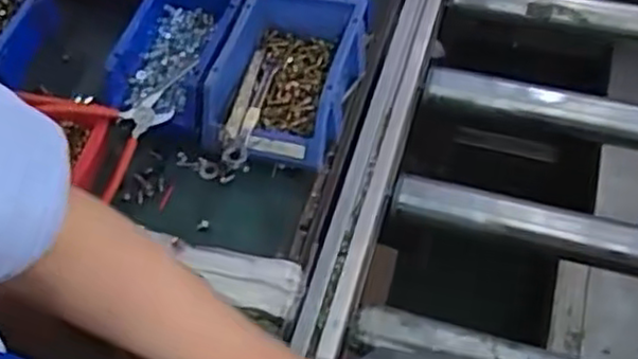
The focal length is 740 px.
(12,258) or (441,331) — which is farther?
(441,331)

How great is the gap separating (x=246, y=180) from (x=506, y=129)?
86.5cm

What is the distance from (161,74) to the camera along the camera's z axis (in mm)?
756

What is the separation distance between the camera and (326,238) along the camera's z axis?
71.1 centimetres

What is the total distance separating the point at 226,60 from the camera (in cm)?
72.7

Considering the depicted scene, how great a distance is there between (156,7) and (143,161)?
179 millimetres

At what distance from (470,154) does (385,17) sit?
68.8cm

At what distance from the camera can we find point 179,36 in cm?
77.9

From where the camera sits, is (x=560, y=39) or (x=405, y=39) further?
(x=560, y=39)

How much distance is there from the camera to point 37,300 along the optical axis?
1.417 feet

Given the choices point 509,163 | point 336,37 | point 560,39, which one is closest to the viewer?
point 336,37

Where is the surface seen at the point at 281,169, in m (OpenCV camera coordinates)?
(-0.037, -0.010, 0.709)

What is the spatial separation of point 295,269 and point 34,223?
0.326 m

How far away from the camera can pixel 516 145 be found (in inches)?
57.93

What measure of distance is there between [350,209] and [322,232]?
0.039m

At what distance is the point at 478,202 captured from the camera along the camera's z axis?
2.442ft

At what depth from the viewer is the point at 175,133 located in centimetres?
72.3

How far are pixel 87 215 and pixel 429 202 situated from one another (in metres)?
0.413

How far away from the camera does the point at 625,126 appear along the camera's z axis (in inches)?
31.33

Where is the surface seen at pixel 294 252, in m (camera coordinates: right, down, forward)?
(-0.023, 0.066, 0.673)

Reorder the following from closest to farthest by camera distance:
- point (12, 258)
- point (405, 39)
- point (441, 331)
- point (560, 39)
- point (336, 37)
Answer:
point (12, 258) < point (441, 331) < point (336, 37) < point (405, 39) < point (560, 39)

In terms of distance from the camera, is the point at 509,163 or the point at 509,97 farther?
the point at 509,163

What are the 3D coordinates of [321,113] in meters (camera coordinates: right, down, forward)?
(0.002, -0.061, 0.680)
